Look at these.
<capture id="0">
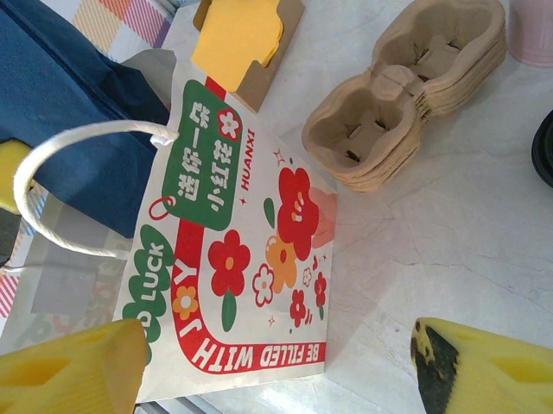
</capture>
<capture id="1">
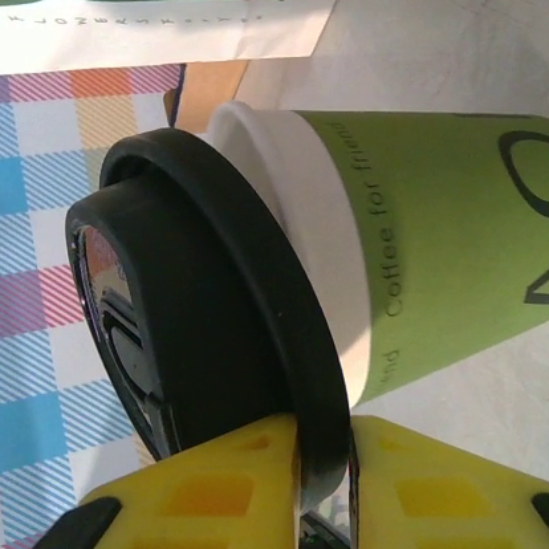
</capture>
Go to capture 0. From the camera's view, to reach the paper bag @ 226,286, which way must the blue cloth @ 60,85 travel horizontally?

right

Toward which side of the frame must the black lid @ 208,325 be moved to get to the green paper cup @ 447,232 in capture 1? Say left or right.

right

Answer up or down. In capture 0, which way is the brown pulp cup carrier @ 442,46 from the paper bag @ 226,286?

up

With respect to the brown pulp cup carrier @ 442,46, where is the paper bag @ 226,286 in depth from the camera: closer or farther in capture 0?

closer

